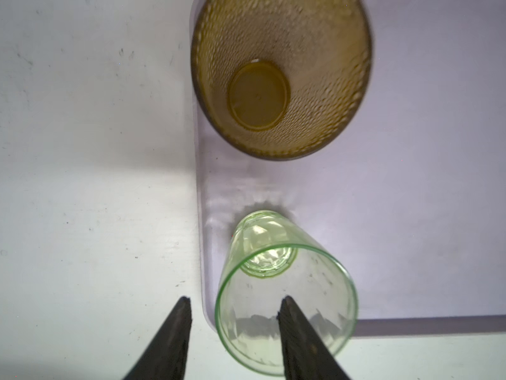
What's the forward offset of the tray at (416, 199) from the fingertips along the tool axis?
The tray at (416, 199): 9.0cm.

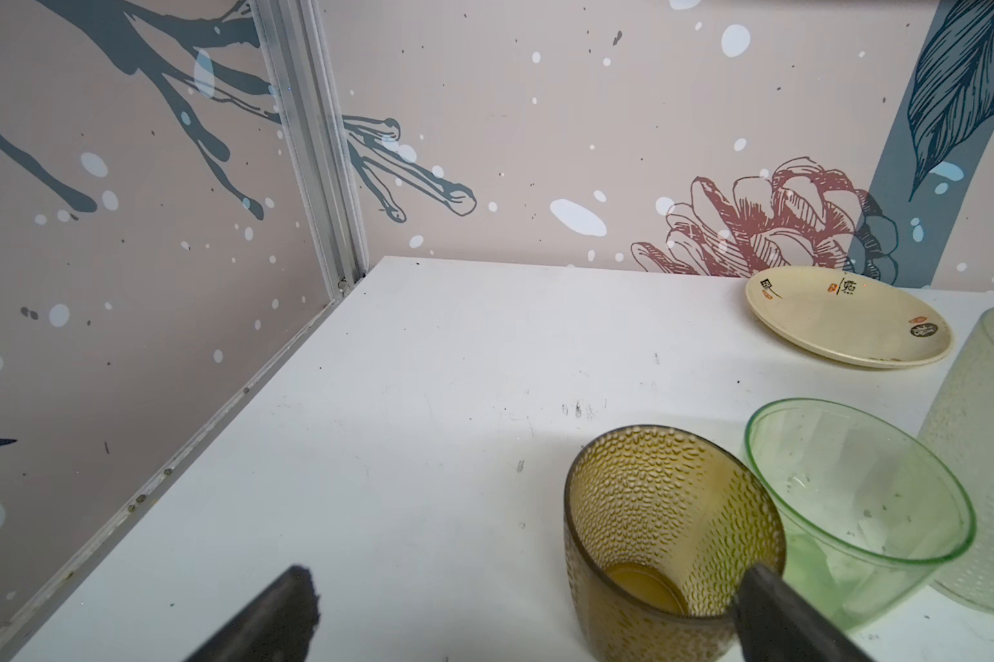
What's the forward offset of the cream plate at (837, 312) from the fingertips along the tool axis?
The cream plate at (837, 312): 30.1cm.

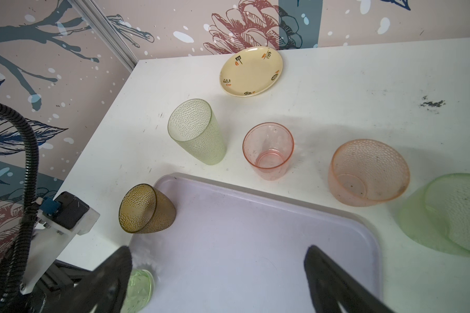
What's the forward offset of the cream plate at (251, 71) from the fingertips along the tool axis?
The cream plate at (251, 71): 41.8cm.

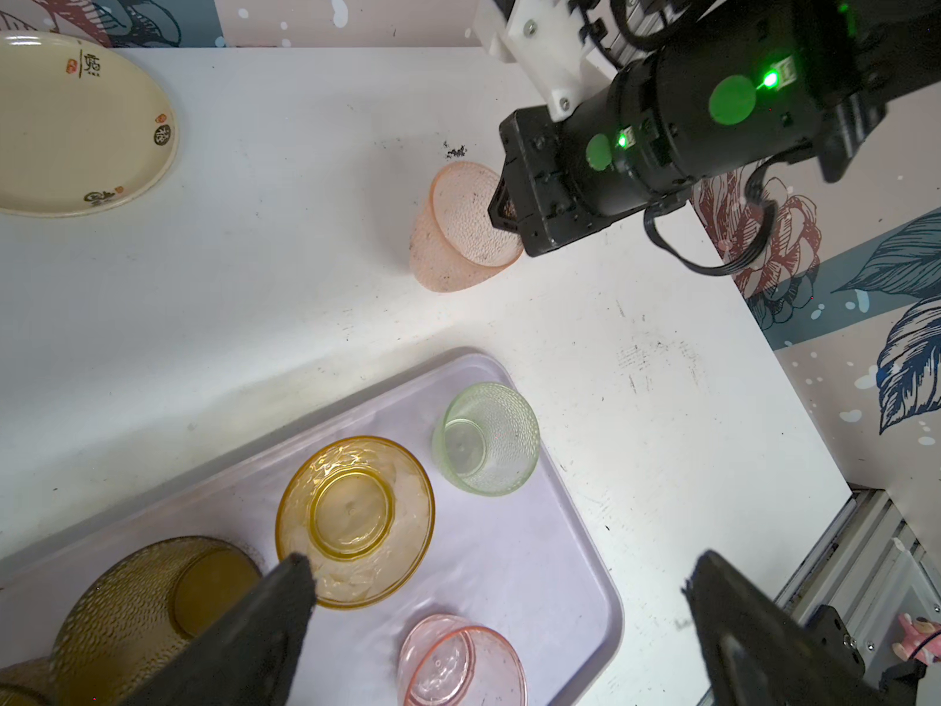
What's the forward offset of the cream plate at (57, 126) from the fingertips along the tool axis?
The cream plate at (57, 126): 27.7cm.

